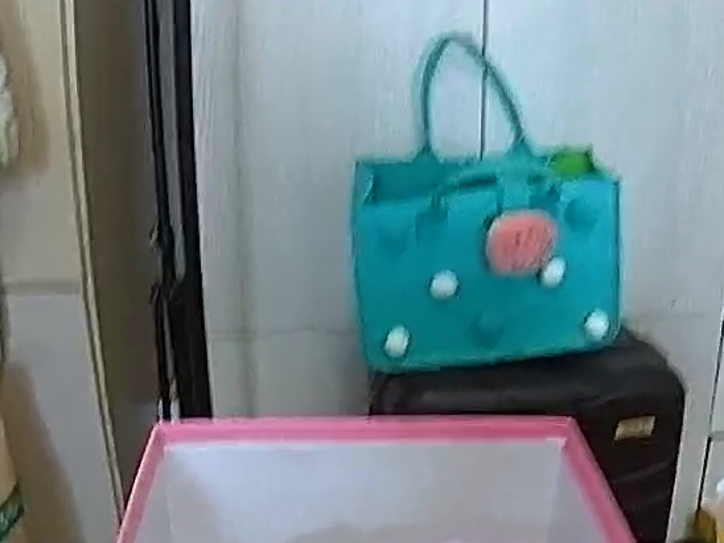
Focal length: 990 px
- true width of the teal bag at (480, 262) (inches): 11.5
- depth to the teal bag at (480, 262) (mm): 1051
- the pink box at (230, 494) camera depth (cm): 47.7
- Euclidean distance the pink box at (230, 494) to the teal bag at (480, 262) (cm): 62.1
